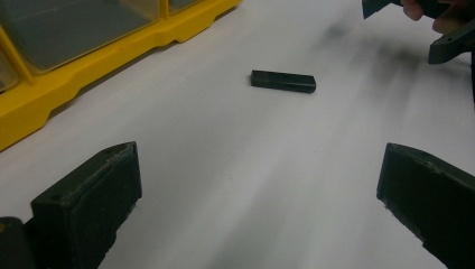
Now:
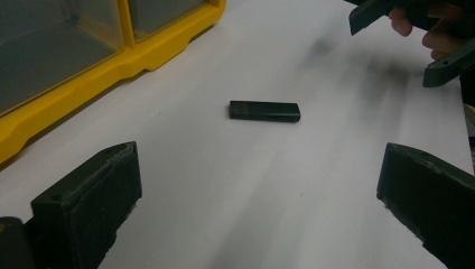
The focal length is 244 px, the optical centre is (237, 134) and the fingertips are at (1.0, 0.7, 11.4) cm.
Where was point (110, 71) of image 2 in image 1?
[148, 37]
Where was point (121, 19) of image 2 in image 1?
out of view
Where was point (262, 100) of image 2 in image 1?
[281, 71]
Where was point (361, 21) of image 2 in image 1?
[373, 5]
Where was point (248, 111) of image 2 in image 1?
[268, 80]
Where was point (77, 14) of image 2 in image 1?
out of view
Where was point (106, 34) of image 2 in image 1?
[144, 5]
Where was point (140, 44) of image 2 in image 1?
[173, 16]
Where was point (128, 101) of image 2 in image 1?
[160, 66]
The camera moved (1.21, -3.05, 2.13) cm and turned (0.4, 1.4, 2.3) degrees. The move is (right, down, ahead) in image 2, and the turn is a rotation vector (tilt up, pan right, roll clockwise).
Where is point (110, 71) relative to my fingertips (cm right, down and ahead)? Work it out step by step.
Same point in image 1: (148, 37)
Lens distortion: small
Corrected for the turn = (148, 37) rotated by (-0.4, -1.4, -2.3) degrees = (138, 42)
Parallax in y = 42 - 71 = -29 px
Pixels from centre = 42 - 134 = -92 px
Depth = (focal length × move down - pixels from centre × move ahead) / parallax = (244 × (-3.05) - (-92) × 2.13) / (-29) = (-744.2 - (-195.96)) / (-29) = -548.24 / (-29) = 18.9 cm
Right of the camera = (x - centre x) × depth / focal length = (110 - 237) × 18.9 / 244 = -9.8 cm
Down from the camera = (y - centre y) × depth / focal length = (71 - 134) × 18.9 / 244 = -4.9 cm
Offset = (right, down, depth) - fingertips = (-9.8, -4.9, 18.9) - (1.0, 0.7, 11.4) = (-10.8, -5.6, 7.5) cm
Would closing now pinch that exact spot? no
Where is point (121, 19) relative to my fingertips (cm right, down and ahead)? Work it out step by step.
Same point in image 1: out of view, so can't triangulate
Estimated depth ≈ 18.0 cm
Right of the camera ≈ -8.7 cm
Down from the camera ≈ -8.6 cm
Offset = (right, down, depth) - fingertips = (-8.7, -8.6, 18.0) - (1.0, 0.7, 11.4) = (-9.7, -9.3, 6.6) cm
Would closing now pinch that exact spot? no
